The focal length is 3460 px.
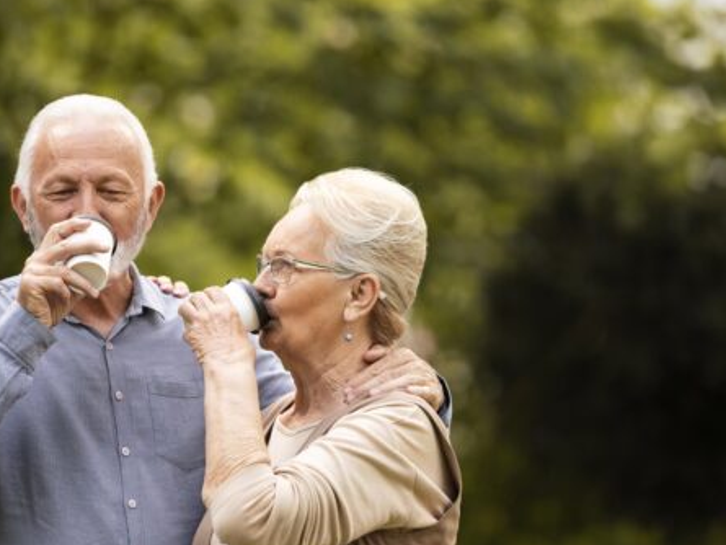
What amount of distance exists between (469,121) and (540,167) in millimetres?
1580

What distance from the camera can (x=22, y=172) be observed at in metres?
6.03

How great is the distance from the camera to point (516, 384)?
16.1 meters

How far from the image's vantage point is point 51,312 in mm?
5476

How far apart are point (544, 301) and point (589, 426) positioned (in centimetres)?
60

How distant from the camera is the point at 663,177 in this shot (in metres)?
15.3

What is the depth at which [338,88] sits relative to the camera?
16837 mm

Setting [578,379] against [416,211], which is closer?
[416,211]

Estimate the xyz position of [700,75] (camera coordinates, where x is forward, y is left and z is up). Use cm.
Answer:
(1543, -151, 88)

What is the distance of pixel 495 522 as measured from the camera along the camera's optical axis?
690 inches

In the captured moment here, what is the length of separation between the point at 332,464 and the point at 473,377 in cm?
1118

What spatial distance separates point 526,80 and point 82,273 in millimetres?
11714

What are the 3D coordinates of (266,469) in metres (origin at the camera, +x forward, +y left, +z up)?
(5.36, 0.15, -0.30)

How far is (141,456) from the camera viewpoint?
6.06 metres

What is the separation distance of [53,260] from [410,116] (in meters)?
11.8

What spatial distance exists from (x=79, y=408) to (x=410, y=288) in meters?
0.63

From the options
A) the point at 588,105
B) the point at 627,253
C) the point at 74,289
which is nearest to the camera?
the point at 74,289

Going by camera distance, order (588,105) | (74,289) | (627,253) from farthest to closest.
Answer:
(588,105) > (627,253) > (74,289)

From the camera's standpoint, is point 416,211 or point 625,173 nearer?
point 416,211

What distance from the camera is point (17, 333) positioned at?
542 cm

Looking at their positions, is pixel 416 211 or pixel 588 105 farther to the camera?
pixel 588 105

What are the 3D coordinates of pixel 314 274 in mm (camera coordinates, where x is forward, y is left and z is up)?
(5758, 81, -4)

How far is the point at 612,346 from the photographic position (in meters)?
15.0
